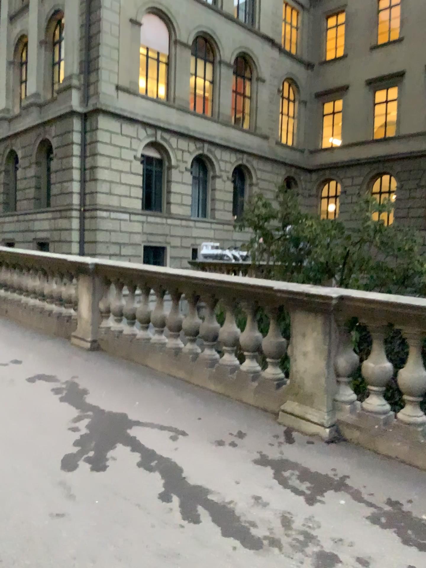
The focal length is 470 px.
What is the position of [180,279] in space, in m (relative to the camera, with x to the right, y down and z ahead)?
(-0.32, 0.02, 4.63)

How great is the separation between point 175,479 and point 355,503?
101 cm

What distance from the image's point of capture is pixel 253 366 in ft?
13.4

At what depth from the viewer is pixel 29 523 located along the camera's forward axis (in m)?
2.29

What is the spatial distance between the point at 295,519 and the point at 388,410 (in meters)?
1.18

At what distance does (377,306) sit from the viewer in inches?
124

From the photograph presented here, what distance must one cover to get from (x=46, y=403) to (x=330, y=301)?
238 cm

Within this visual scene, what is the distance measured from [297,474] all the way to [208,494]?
1.90 feet

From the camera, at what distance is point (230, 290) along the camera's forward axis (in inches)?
165

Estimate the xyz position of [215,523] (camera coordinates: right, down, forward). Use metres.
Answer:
(0.02, 1.23, 2.37)

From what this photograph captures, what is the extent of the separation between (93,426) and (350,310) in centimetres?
202

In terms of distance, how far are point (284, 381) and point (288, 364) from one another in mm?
169

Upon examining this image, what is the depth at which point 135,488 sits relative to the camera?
8.69 ft

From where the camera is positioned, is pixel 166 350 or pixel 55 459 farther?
pixel 166 350

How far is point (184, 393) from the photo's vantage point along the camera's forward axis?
13.9 feet

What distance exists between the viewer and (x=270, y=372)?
3.97 meters

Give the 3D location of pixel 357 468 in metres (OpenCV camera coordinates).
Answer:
(0.91, 1.19, 2.95)

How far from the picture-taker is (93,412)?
12.1 ft

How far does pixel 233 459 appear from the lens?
3018 millimetres
